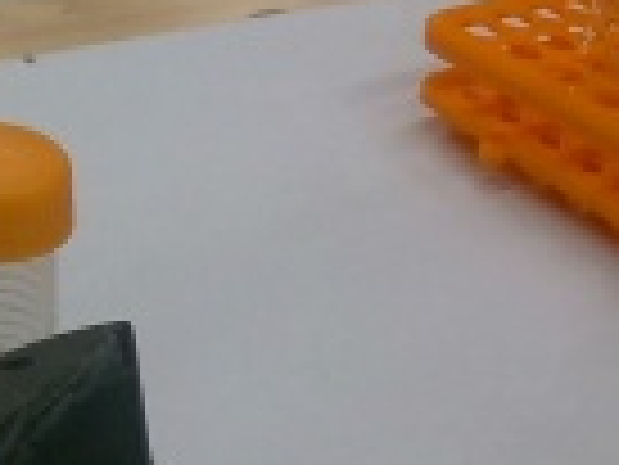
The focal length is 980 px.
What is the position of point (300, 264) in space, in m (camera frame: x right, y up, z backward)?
(-0.002, -0.011, -0.347)

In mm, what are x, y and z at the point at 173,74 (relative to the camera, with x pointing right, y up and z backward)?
(-54, 66, -452)

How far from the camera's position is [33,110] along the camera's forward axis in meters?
0.414

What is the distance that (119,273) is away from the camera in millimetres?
336

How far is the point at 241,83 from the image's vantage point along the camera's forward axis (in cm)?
45.1

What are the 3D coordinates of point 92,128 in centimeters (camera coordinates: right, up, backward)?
(-7.9, 3.8, -40.8)

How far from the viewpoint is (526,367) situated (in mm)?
310

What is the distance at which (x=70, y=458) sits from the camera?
0.264ft

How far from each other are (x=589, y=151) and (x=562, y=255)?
49 mm

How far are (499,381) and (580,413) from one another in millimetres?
28

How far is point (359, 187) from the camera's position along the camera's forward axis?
0.391 meters

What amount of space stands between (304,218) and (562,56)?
12.6cm

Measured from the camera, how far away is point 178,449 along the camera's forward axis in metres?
0.274

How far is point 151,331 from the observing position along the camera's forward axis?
12.35 inches

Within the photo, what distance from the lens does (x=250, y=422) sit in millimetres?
284

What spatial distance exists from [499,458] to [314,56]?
0.839 ft

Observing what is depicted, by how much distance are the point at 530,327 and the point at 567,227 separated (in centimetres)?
6.7
